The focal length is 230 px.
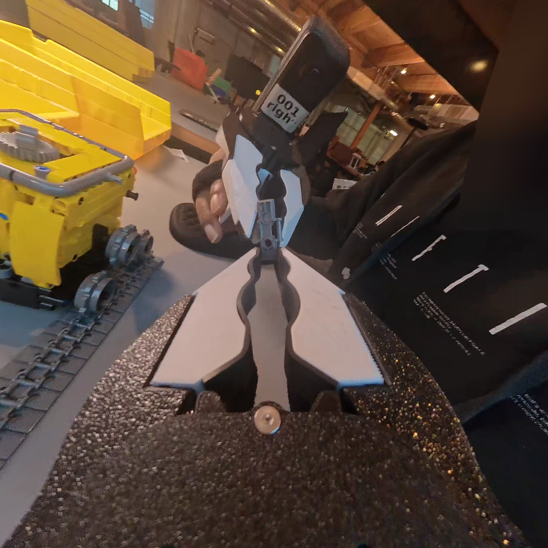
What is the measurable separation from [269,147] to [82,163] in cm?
14.2

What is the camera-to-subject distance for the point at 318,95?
0.204 metres

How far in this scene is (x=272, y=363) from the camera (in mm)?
248

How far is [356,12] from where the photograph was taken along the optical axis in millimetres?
4141

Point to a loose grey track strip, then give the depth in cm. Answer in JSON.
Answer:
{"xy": [59, 335], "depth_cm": 17.4}

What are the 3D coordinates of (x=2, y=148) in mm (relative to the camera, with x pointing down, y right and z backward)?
(-75, -162, -138)

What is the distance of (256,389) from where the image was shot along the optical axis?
21.8 cm

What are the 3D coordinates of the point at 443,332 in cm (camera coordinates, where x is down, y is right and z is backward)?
(5.0, 14.6, -19.8)

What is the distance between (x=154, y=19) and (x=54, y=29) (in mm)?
4859

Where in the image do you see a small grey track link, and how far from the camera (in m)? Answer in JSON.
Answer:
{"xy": [267, 225], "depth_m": 0.143}

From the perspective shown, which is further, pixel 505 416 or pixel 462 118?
pixel 462 118

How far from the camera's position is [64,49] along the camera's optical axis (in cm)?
48.6

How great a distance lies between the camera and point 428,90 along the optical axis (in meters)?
4.662

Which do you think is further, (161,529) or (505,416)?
(505,416)

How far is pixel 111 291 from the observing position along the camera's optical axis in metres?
0.201

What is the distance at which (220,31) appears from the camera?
4210 mm

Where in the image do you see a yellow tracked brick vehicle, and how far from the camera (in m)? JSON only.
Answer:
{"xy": [44, 213], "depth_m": 0.135}

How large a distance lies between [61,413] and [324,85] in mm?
310

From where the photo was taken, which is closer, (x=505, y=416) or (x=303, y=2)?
(x=505, y=416)

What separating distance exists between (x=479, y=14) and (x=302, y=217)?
4542mm
